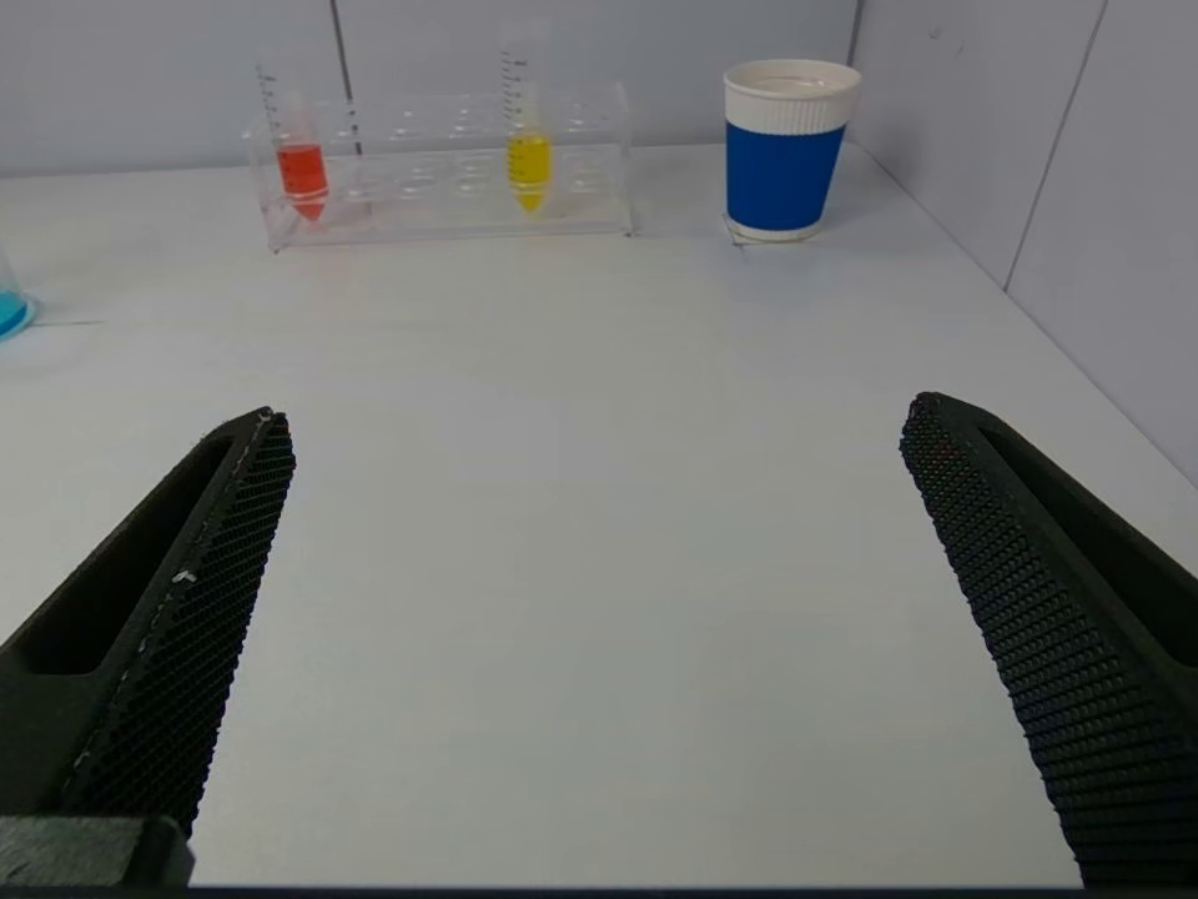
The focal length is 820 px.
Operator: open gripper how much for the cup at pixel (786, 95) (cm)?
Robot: 6.2 cm
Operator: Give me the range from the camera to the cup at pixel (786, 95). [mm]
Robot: 440 mm
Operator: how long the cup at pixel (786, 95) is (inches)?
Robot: 4.2 in
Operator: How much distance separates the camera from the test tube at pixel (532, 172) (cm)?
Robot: 50.7 cm
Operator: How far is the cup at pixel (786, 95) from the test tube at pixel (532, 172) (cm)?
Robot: 15.5 cm
